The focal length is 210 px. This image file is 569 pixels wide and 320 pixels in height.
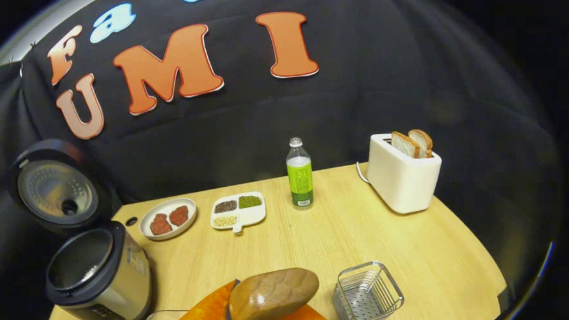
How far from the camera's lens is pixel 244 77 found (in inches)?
24.84

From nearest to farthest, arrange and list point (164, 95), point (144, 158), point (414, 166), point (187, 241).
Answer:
1. point (414, 166)
2. point (187, 241)
3. point (164, 95)
4. point (144, 158)

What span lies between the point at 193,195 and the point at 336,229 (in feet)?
1.758

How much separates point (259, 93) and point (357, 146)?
1.387 ft

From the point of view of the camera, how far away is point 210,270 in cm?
36.7

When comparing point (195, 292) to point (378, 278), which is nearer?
point (378, 278)

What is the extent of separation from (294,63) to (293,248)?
0.626 metres

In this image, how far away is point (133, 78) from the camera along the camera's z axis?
53.1cm

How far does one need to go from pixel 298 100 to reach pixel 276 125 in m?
0.124

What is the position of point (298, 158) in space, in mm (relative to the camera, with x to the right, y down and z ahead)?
(34, -6, 500)

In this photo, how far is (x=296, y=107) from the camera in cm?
69.6

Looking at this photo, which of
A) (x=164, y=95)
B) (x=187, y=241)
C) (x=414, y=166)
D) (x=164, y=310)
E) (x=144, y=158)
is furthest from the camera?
(x=144, y=158)

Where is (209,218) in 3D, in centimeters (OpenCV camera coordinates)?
(-22.1, 19.4, 56.5)

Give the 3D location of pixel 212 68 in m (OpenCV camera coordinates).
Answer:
(-0.216, -0.352, 0.600)

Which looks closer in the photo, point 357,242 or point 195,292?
point 195,292

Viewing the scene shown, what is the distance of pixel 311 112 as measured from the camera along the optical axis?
2.325 feet

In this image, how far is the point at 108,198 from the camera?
292 millimetres

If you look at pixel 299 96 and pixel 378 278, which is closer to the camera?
pixel 378 278

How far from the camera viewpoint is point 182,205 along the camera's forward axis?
2.047 ft

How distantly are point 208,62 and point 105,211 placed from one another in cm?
57.9

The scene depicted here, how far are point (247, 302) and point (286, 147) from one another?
68.8cm

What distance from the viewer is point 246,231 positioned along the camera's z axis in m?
0.488

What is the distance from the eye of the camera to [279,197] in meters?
0.629
